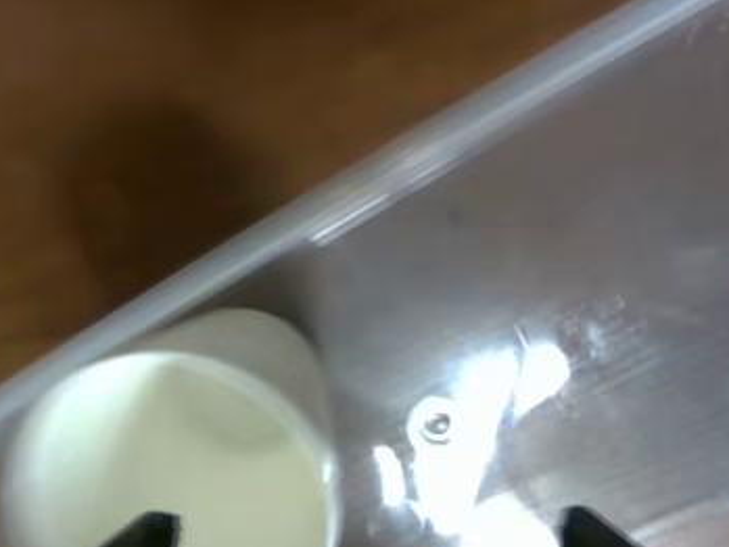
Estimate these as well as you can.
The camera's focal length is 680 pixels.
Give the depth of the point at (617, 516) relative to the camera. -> Depth: 248 millimetres.
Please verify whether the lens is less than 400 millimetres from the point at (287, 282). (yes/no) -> yes
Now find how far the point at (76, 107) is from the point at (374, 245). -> It's about 108 millimetres.
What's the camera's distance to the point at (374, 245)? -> Roughly 229 millimetres.
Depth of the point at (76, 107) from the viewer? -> Close to 221 millimetres.
